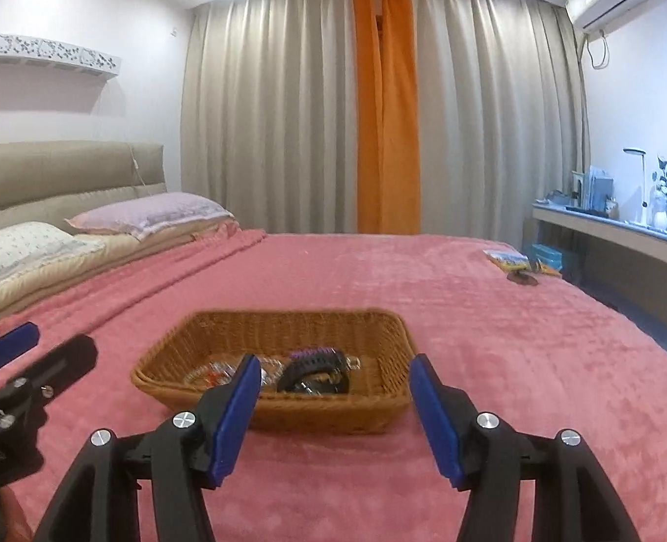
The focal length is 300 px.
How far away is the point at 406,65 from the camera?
1707 mm

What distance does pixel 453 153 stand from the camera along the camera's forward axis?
180.1 centimetres

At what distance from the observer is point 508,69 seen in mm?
1527

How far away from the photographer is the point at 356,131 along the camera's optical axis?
6.037 ft

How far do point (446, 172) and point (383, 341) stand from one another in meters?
1.784

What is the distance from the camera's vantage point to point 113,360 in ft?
1.160

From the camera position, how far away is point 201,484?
6.0 centimetres

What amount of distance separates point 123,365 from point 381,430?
362mm

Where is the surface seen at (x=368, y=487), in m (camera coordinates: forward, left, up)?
(0.191, -0.027, -0.168)

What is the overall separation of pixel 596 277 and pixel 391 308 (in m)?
1.887

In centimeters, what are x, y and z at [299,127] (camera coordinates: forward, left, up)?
(189.0, 23.4, 97.8)

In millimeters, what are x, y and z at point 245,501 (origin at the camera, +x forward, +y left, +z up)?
(174, 69, -173)

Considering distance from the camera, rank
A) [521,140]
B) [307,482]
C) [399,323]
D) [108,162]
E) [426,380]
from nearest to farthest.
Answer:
1. [426,380]
2. [307,482]
3. [399,323]
4. [108,162]
5. [521,140]

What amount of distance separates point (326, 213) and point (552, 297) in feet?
5.232

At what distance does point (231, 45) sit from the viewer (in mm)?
1786

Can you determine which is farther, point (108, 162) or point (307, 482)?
point (108, 162)

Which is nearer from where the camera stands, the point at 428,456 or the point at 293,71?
the point at 428,456

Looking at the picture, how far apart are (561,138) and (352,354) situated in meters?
2.295

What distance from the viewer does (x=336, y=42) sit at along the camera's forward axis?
169.6 centimetres

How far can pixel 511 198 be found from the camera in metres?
1.779

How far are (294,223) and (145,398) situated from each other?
6.133 ft

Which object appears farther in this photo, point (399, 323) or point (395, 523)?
point (399, 323)

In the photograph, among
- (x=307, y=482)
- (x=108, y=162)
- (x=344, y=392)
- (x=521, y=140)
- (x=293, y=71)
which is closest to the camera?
(x=307, y=482)
